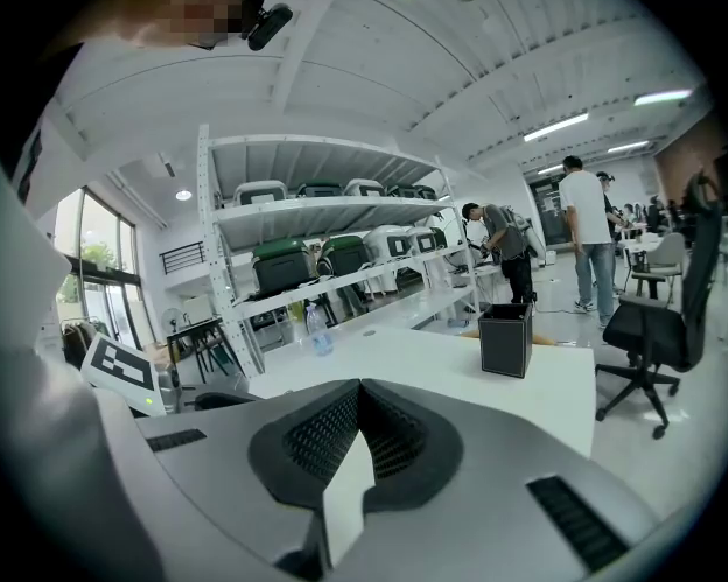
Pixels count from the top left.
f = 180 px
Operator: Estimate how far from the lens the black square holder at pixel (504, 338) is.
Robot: 25.4 cm
